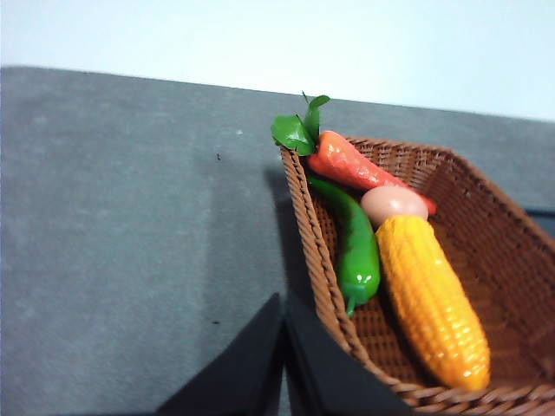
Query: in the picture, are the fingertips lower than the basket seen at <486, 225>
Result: yes
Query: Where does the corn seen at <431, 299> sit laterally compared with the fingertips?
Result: right: 8.8 cm
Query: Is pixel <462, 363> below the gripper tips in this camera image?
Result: yes
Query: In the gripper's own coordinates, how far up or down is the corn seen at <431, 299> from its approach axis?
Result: down: 6.4 cm
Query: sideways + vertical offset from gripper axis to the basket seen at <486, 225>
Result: right: 17.6 cm, down: 6.5 cm
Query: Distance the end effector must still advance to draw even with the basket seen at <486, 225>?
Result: 21.5 cm
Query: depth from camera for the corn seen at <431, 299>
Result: 23.9 cm
